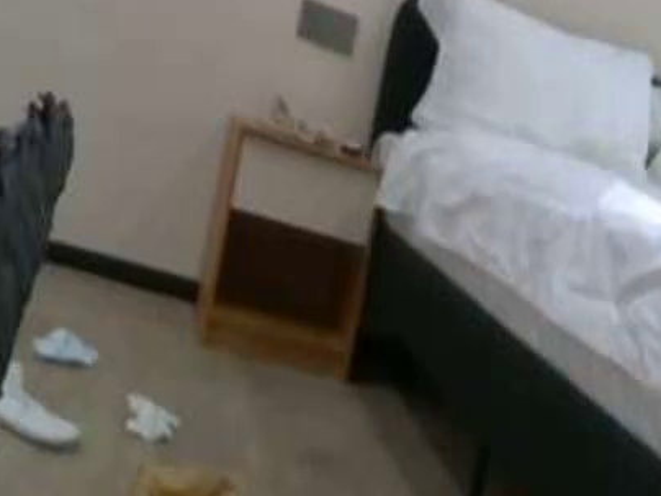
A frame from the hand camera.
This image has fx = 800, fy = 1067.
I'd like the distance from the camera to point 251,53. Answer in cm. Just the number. 231.0
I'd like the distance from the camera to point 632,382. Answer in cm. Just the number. 101.9
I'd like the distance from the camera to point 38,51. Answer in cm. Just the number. 217.9
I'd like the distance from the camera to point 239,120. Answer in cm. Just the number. 212.0
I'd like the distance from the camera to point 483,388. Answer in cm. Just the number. 151.5
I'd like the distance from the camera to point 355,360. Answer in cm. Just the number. 225.5
